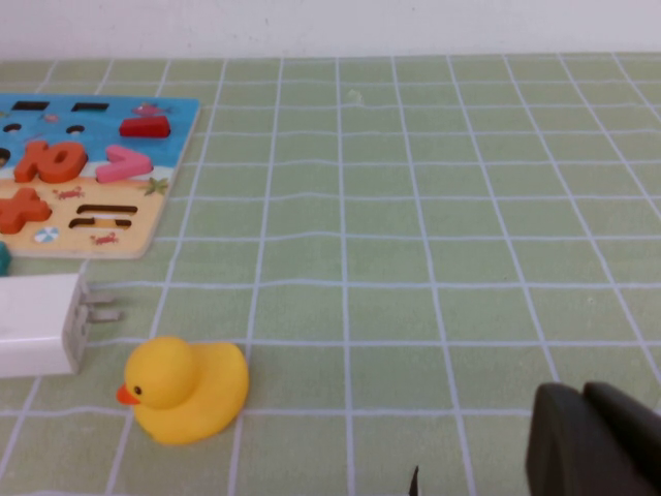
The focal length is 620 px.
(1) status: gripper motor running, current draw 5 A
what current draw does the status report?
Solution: 5 A
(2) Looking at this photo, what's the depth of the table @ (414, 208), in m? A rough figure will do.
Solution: 0.42 m
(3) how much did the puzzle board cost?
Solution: can't tell from the photo
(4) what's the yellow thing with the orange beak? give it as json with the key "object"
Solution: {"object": "toy duck"}
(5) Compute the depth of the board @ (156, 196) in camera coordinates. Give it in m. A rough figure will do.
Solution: 0.42 m
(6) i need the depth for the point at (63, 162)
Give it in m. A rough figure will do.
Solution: 0.43 m
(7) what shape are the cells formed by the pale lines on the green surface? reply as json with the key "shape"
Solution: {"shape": "four-sided, like squares"}
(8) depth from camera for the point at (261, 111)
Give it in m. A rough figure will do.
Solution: 0.51 m
